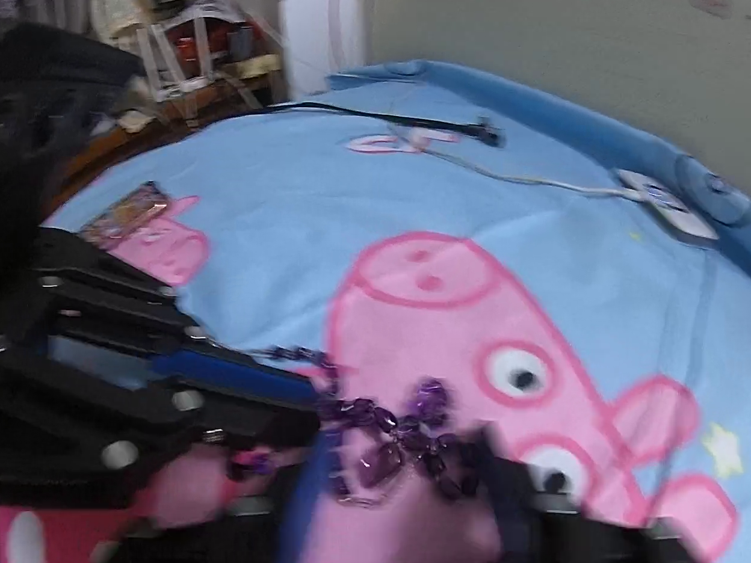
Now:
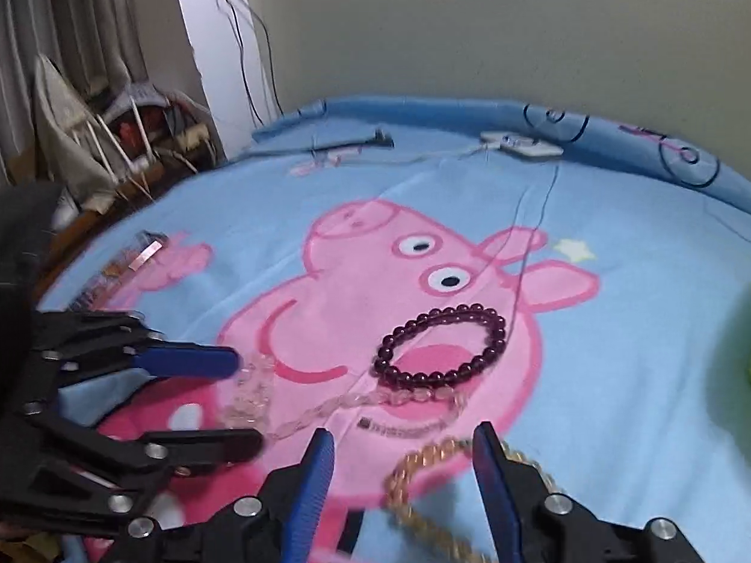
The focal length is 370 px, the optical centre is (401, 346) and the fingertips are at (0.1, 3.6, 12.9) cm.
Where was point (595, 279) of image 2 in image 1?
[733, 518]
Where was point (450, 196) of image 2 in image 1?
[576, 276]
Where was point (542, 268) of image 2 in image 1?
[687, 489]
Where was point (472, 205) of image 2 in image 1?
[606, 307]
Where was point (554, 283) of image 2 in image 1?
[695, 523]
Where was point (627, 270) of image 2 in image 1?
out of view
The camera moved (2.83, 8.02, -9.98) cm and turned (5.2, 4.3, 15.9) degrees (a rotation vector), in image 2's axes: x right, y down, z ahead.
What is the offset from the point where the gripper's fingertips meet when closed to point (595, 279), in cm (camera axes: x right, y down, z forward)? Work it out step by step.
Match in image 1: (733, 518)
Lens distortion: too large to triangulate
Depth ≈ 19.7 cm
Right of the camera ≈ 11.6 cm
Down from the camera ≈ -4.0 cm
Offset = (right, down, depth) - fingertips = (11.6, -4.0, 19.7) - (0.1, 3.6, 12.9) = (11.5, -7.6, 6.8) cm
Between the fingers? no
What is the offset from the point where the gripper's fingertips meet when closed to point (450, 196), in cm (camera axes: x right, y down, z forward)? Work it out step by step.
Match in image 1: (576, 276)
Lens distortion: noticeable, but triangulation still works here
Without the rotation = (576, 276) rotated by (-5.2, -4.3, -15.9) degrees = (521, 272)
Disparity in y = 272 - 196 = 76 px
Pixels from centre = 272 - 346 = -74 px
Depth = (focal length · move down - pixels from centre · move ahead) / disparity = (370 · 8.02 - (-74) · (-9.98)) / 76 = (2967.4 - 738.52) / 76 = 2228.88 / 76 = 29.3 cm
Right of the camera ≈ 4.2 cm
Down from the camera ≈ -12.6 cm
Offset = (right, down, depth) - fingertips = (4.2, -12.6, 29.3) - (0.1, 3.6, 12.9) = (4.1, -16.2, 16.4) cm
Between the fingers? no
